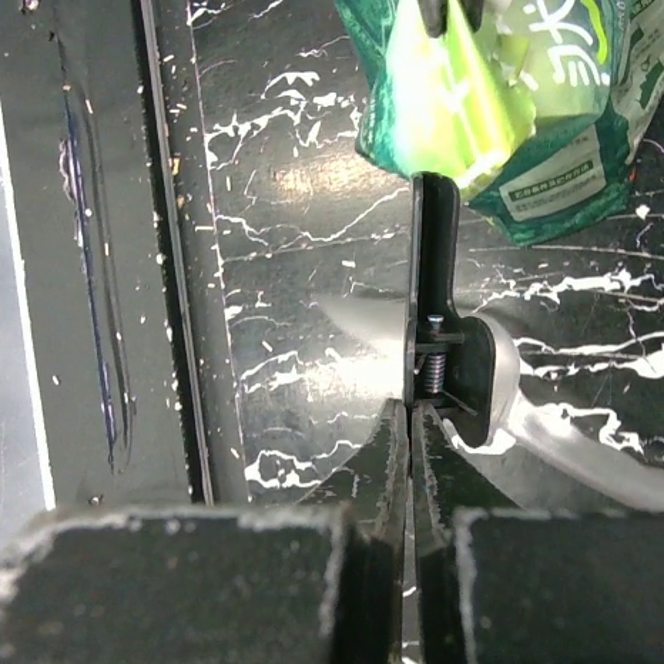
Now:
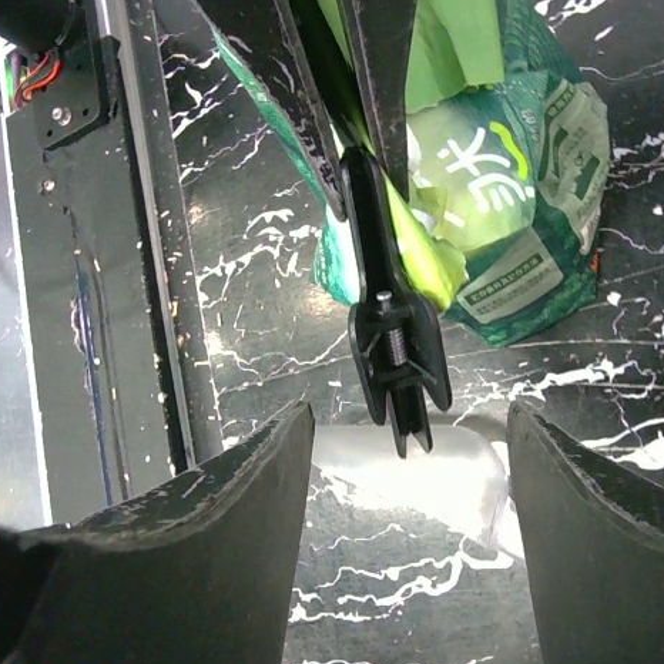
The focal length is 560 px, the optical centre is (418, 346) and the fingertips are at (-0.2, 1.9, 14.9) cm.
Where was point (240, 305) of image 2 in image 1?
[252, 171]
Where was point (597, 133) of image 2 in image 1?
out of view
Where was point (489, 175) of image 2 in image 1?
[571, 47]
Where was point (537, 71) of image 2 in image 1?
out of view
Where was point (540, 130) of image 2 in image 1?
[626, 20]
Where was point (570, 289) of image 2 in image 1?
[606, 198]
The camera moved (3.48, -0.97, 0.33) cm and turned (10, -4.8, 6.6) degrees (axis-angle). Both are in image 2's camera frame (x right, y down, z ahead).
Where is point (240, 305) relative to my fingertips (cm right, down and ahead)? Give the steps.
Same point in image 1: (252, 171)
Lens distortion: small
With the camera's turn undone = (252, 171) rotated by (-10, 4.8, -6.6) degrees = (294, 292)
Disparity in x = 294 - 240 = 54 px
Pixels from centre = 294 - 418 = -124 px
Depth = (focal length · move right - pixels from centre · move ahead) / disparity = (560 · 3.48 - (-124) · 0.33) / 54 = (1948.8 - (-40.92)) / 54 = 1989.72 / 54 = 36.8 cm
Right of the camera = (x - centre x) · depth / focal length = (240 - 418) · 36.8 / 560 = -11.7 cm
Down from the camera = (y - centre y) · depth / focal length = (305 - 346) · 36.8 / 560 = -2.7 cm
Offset = (right, down, depth) - fingertips = (-11.7, -2.7, 36.8) - (-0.2, 1.9, 14.9) = (-11.5, -4.6, 21.9) cm
Is that point where the fingertips would close? no
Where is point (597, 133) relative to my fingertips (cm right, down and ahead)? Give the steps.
Same point in image 1: out of view, so can't triangulate
Depth by eye ≈ 24.1 cm
Right of the camera ≈ 7.8 cm
Down from the camera ≈ -9.3 cm
Offset = (right, down, depth) - fingertips = (7.8, -9.3, 24.1) - (-0.2, 1.9, 14.9) = (8.0, -11.2, 9.2) cm
Is that point where the fingertips would close? no
